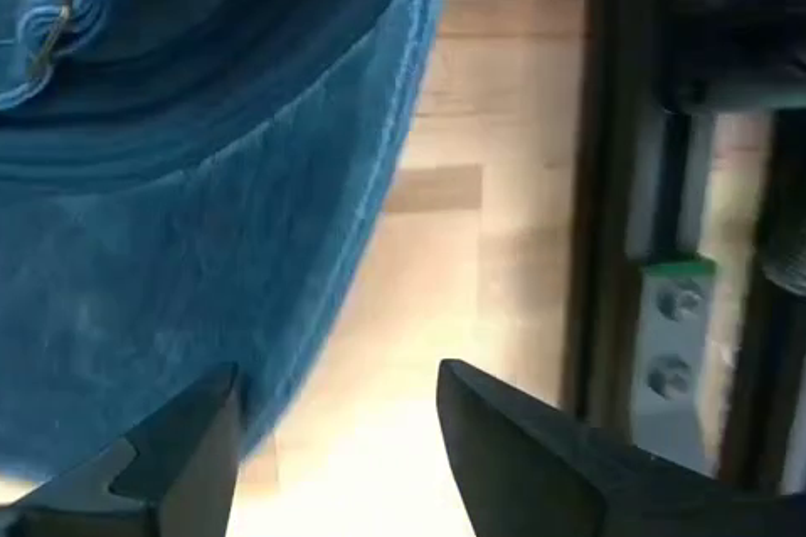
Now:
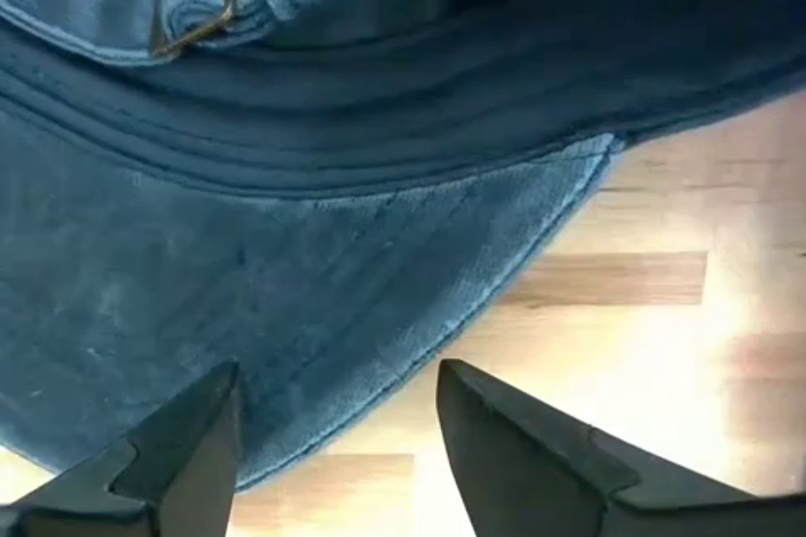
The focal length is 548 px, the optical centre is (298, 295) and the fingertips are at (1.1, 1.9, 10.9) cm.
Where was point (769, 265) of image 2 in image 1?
[524, 175]
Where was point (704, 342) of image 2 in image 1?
[484, 239]
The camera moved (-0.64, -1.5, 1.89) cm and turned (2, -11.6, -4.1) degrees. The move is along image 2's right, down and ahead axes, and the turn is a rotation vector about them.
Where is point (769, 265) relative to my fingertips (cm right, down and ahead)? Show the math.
In image 1: (524, 175)
Lens distortion: small
With the camera's turn undone = (524, 175) rotated by (-2, 11.6, 4.1) degrees = (674, 205)
Parallax in x = 674 - 769 = -95 px
Pixels from centre = 674 - 298 = 376 px
Depth = (focal length * move right - pixels from centre * move ahead) / parallax = (548 * (-0.64) - 376 * 1.89) / (-95) = (-350.72 - 710.64) / (-95) = -1061.36 / (-95) = 11.2 cm
Right of the camera: about 9.8 cm
Down from the camera: about -0.6 cm
Offset = (right, down, depth) - fingertips = (9.8, -0.6, 11.2) - (1.1, 1.9, 10.9) = (8.7, -2.5, 0.3) cm
Between the fingers? no
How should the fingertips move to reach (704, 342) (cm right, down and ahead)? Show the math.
In image 1: (484, 239)
Lens distortion: small
With the camera's turn undone = (484, 239) rotated by (-2, 11.6, 4.1) degrees = (621, 273)
Parallax in x = 621 - 704 = -83 px
Pixels from centre = 621 - 298 = 323 px
Depth = (focal length * move right - pixels from centre * move ahead) / parallax = (548 * (-0.64) - 323 * 1.89) / (-83) = (-350.72 - 610.47) / (-83) = -961.19 / (-83) = 11.6 cm
Right of the camera = (x - centre x) * depth / focal length = (704 - 298) * 11.6 / 548 = 8.6 cm
Down from the camera = (y - centre y) * depth / focal length = (342 - 295) * 11.6 / 548 = 1.0 cm
Offset = (right, down, depth) - fingertips = (8.6, 1.0, 11.6) - (1.1, 1.9, 10.9) = (7.5, -0.9, 0.7) cm
Between the fingers? no
